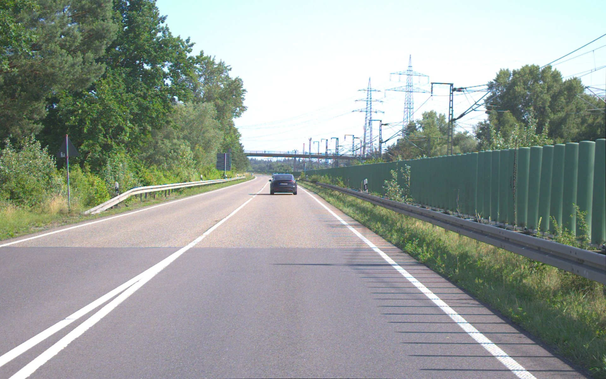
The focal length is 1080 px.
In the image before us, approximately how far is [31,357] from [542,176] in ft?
29.2

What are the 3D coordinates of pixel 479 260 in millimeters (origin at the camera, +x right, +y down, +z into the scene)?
(2824, 1168, 17097)

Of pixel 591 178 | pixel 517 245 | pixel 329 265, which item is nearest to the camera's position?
pixel 591 178

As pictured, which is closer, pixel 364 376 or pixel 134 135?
pixel 364 376

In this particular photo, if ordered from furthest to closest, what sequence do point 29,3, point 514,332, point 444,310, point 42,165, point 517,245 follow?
point 42,165
point 29,3
point 517,245
point 444,310
point 514,332

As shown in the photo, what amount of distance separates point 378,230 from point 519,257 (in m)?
10.6

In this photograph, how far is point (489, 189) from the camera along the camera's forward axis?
19.5 meters

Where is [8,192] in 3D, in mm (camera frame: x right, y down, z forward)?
(-9798, 237, 36267)

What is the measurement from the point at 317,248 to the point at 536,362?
40.5 feet

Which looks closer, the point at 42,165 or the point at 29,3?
the point at 29,3

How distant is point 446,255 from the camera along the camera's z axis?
58.6ft

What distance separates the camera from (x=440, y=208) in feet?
84.9

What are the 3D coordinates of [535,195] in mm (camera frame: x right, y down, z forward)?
(3500, 155, 16163)

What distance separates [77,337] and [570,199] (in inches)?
278

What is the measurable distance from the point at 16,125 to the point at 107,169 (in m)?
18.0

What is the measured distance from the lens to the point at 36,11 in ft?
111

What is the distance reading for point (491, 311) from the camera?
1202cm

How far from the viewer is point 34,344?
943 centimetres

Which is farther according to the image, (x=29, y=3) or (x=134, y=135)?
(x=134, y=135)

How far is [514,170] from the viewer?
1751 cm

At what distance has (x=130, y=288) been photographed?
45.7ft

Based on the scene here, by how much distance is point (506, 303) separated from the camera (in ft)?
40.3

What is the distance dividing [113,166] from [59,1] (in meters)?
23.0
